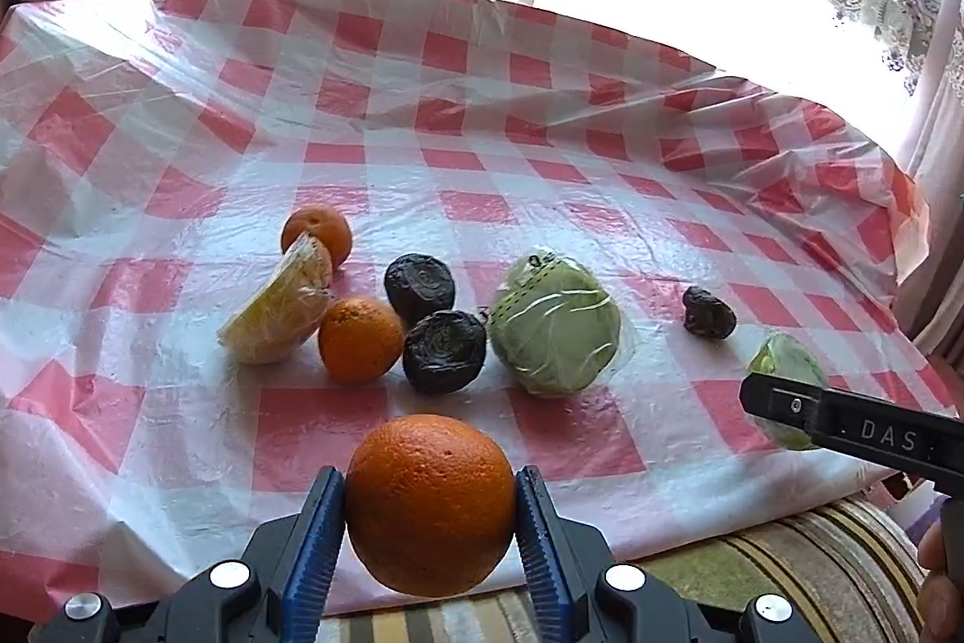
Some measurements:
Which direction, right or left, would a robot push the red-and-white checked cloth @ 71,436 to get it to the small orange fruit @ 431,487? right
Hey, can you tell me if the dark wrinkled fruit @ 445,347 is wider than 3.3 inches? no
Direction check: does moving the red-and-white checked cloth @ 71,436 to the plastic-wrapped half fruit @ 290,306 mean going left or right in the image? right
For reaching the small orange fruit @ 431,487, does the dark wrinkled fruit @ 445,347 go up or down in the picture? down
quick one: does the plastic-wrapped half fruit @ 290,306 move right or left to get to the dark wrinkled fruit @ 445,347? right
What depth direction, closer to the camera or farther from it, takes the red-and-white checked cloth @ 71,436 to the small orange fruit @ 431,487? closer
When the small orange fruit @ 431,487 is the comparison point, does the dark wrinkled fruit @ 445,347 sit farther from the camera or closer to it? farther
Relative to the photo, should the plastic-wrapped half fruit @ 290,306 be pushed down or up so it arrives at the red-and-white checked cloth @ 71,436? down
